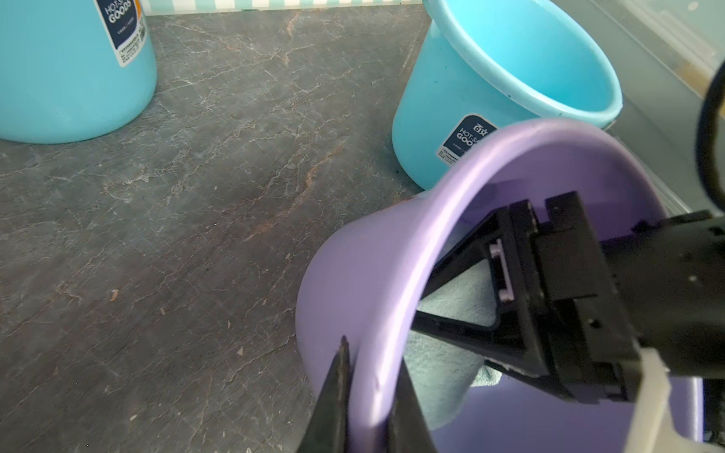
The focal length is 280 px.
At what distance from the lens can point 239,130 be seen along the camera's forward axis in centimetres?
34.2

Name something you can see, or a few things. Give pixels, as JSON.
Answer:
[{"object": "pale mint-green cloth", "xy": [444, 364]}]

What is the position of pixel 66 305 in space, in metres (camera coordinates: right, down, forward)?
(-0.232, 0.058, 0.226)

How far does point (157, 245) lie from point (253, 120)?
6.92 inches

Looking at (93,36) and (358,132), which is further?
(358,132)

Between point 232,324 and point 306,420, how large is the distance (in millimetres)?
99

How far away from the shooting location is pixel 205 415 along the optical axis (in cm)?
22.3

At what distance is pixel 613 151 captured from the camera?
0.384 ft

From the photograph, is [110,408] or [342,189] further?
[342,189]

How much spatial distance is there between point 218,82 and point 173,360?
1.010 feet

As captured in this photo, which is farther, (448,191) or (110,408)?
(110,408)

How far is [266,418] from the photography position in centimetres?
23.3

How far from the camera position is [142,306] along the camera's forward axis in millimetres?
240

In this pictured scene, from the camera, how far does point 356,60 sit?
1.536 ft

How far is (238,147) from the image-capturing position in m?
0.331

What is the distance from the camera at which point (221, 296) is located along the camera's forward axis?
26.1cm

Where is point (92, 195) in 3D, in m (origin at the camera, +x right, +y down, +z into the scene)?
(-0.251, -0.027, 0.264)

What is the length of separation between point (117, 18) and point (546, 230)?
340 mm
